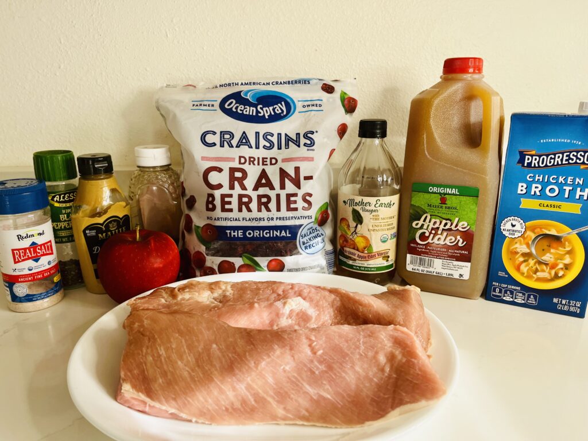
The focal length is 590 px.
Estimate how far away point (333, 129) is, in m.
0.635
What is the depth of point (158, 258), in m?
0.608
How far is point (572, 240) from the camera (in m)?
0.593
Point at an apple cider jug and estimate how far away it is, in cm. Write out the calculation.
Pixel: (450, 181)
Endpoints: (440, 292), (463, 57)
Size in the image = sqrt((463 - 440)^2 + (292 - 57)^2) = 236 px
Physical size ≈ 24.6 cm
Depth = focal length * physical size / size in the image = 590 * 24.6 / 236 = 61.5 cm
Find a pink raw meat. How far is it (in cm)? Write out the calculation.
Pixel: (271, 371)
Endpoints: (121, 364), (438, 378)
Size in the image = sqrt((438 - 121)^2 + (378 - 364)^2) = 317 px
Physical size ≈ 25.0 cm
Depth = focal length * physical size / size in the image = 590 * 25.0 / 317 = 46.5 cm
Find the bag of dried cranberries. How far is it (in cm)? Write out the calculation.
Pixel: (258, 171)
Endpoints: (246, 270), (267, 80)
Size in the image = sqrt((267 - 246)^2 + (270 - 80)^2) = 191 px
Physical size ≈ 20.5 cm
Depth = focal length * physical size / size in the image = 590 * 20.5 / 191 = 63.3 cm
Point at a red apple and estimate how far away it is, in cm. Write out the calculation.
Pixel: (137, 263)
Endpoints: (100, 277), (177, 248)
Size in the image = sqrt((177 - 100)^2 + (277 - 248)^2) = 82 px
Physical size ≈ 8.5 cm
Depth = focal length * physical size / size in the image = 590 * 8.5 / 82 = 61.2 cm
